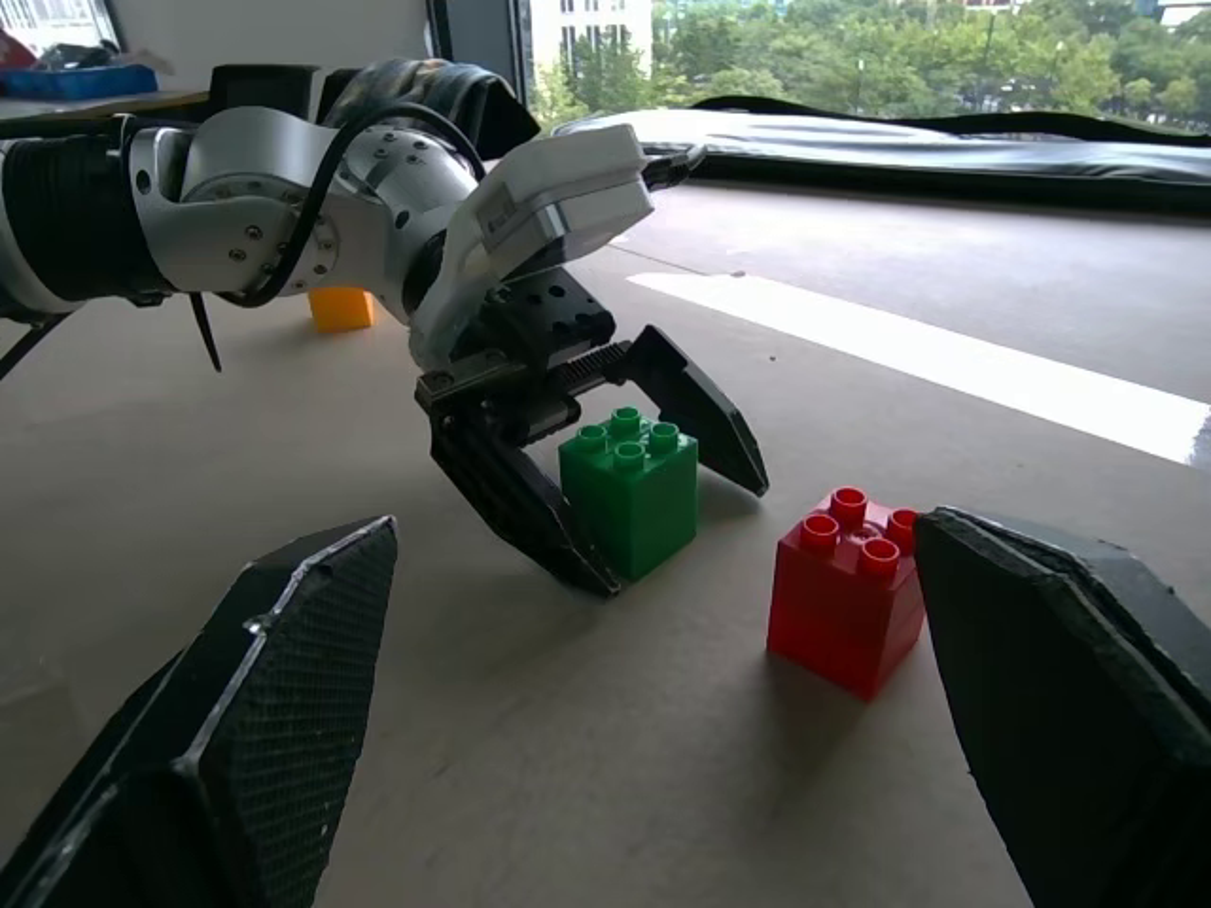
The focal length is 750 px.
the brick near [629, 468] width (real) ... 41 mm.
